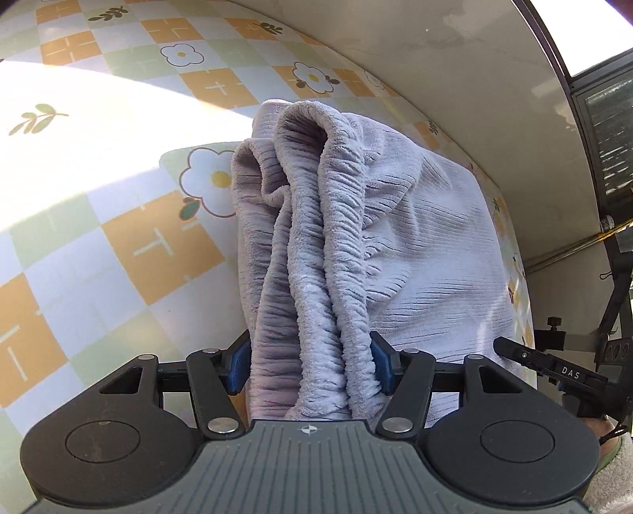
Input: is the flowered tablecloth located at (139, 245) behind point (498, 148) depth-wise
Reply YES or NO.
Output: NO
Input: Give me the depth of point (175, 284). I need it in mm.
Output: Point (175, 284) sits about 150mm away.
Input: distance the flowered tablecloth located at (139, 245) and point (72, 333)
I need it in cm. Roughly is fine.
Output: 6cm
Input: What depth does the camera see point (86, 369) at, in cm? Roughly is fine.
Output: About 11cm from the camera.
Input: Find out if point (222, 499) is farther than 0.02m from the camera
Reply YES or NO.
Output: YES
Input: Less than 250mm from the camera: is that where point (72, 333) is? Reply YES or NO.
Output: YES
